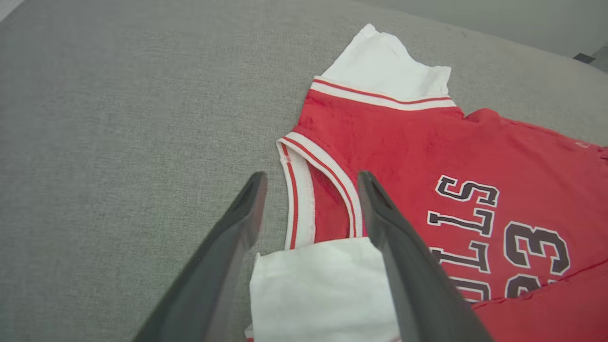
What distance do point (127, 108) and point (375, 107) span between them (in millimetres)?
239

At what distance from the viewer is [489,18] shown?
21.84 inches

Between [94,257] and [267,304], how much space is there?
5.10 inches

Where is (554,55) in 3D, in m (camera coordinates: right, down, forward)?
(0.482, -0.205, 0.415)

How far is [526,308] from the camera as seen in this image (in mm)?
188

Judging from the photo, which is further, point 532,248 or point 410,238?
point 532,248

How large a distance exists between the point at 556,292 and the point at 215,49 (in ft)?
1.363

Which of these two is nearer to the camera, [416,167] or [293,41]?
[416,167]

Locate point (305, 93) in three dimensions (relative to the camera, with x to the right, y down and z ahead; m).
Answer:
(0.002, -0.073, 0.243)

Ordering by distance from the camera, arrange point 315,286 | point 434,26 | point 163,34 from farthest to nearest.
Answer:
point 434,26 → point 163,34 → point 315,286

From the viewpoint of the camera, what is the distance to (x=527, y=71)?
1.143ft

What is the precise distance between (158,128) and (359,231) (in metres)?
0.195

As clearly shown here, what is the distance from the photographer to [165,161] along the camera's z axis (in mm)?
193

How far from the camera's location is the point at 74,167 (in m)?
0.180

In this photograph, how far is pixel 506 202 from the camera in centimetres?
22.8

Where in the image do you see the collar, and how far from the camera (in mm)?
[304,189], 199 mm

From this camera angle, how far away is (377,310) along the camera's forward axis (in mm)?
160

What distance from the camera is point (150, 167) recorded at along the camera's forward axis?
18.9 cm
